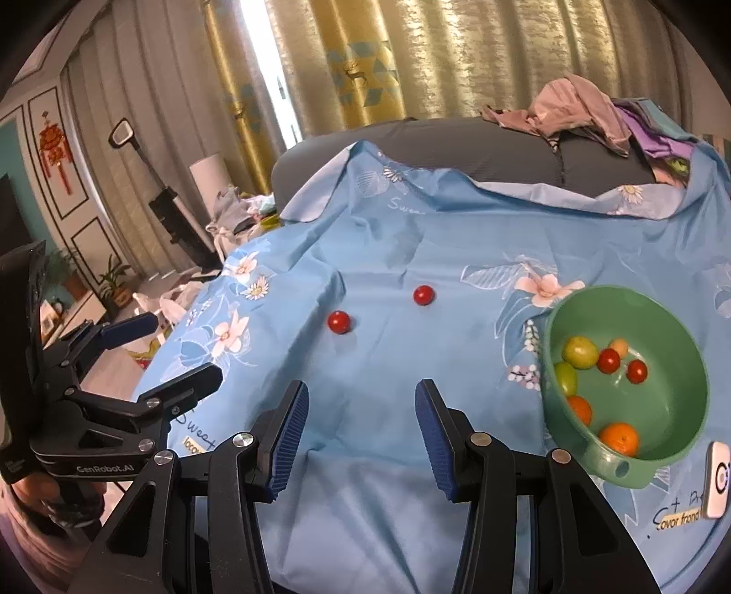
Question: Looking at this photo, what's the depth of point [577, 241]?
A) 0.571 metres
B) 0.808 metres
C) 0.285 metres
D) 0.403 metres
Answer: D

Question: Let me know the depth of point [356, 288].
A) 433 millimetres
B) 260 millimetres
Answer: A

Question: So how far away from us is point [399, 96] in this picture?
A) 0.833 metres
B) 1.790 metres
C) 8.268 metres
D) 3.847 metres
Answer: A

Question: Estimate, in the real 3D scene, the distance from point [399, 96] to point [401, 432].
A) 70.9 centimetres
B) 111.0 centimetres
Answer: B

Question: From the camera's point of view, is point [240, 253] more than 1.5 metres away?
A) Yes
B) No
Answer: B

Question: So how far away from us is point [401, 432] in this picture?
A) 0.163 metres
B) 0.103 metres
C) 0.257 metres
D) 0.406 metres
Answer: C

